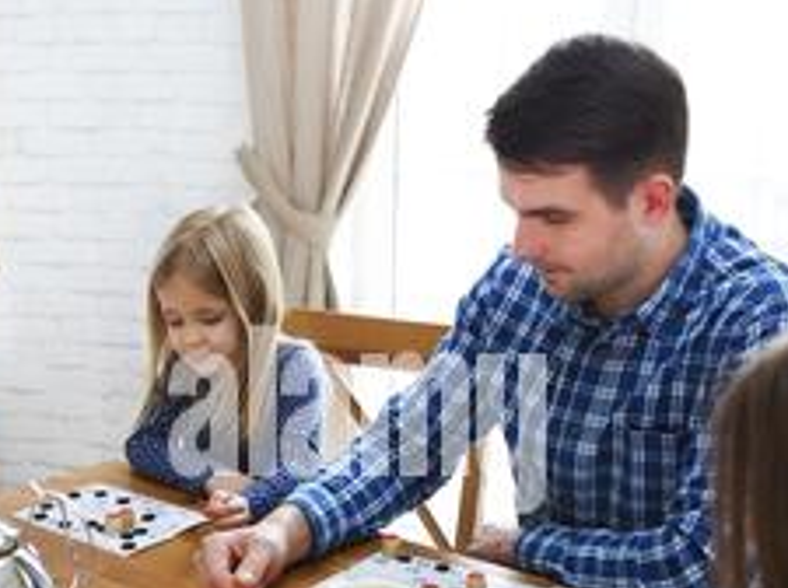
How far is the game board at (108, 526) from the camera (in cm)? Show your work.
Edge pixels: (15, 515), (205, 521)
Physical span ≈ 24.4 cm
Span in pixels = sqrt((205 - 15)^2 + (521 - 515)^2) = 190 px
Focal length ≈ 1210 px
Depth = focal length * physical span / span in pixels = 1210 * 24.4 / 190 = 155.4 cm
